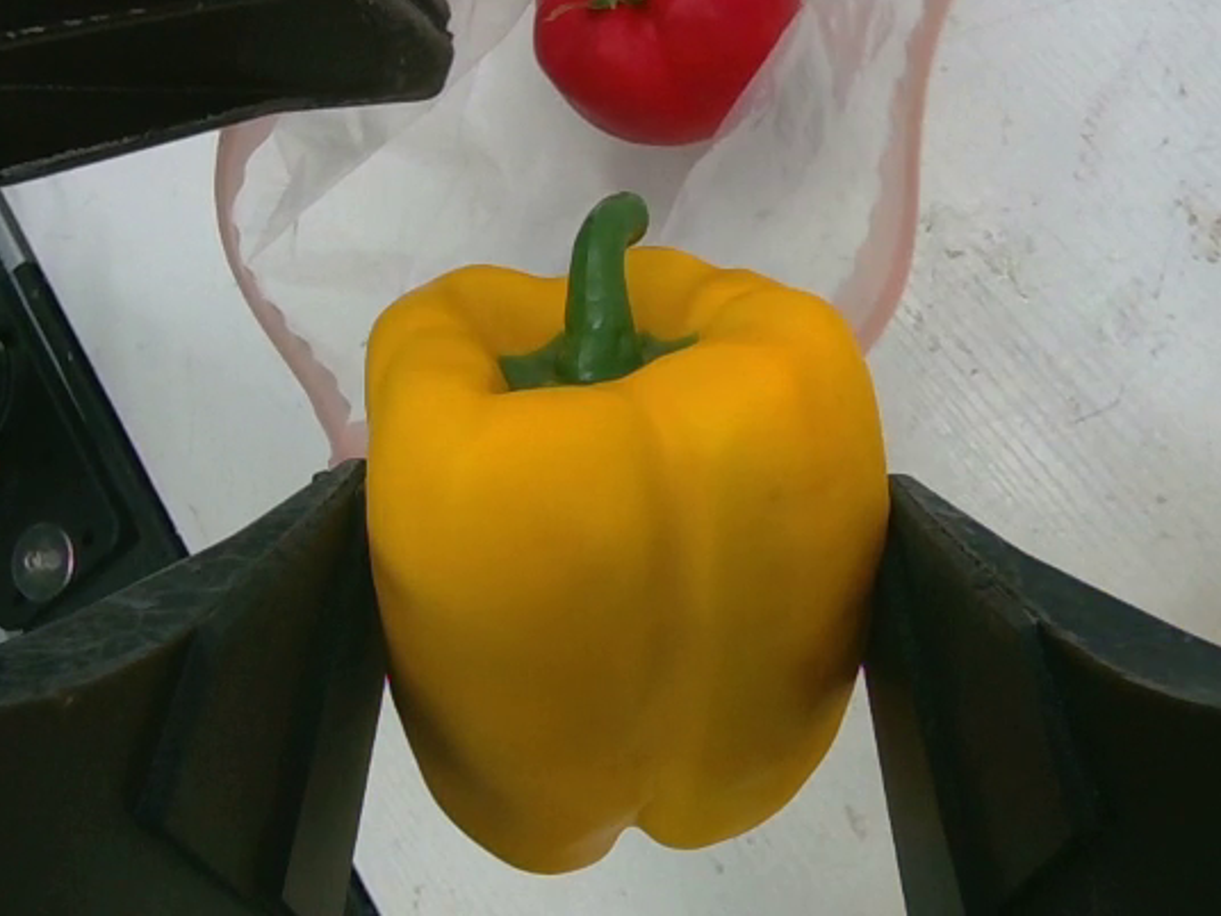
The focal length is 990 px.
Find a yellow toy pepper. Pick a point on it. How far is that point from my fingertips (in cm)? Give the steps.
Where the fingertips would meet: at (628, 489), depth ≈ 14.9 cm
Yellow toy pepper: at (632, 493), depth ≈ 10.7 cm
Forward = object depth - fingertip depth = 10.7 - 14.9 = -4.2 cm
Right of the fingertips ≈ 0.1 cm
Down from the fingertips ≈ -0.5 cm
Straight-line distance = √(forward² + right² + down²) = √((-4.2)² + 0.1² + (-0.5)²) = 4.2 cm
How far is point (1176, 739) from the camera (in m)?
0.062
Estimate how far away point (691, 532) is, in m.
0.109
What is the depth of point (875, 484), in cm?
12.2
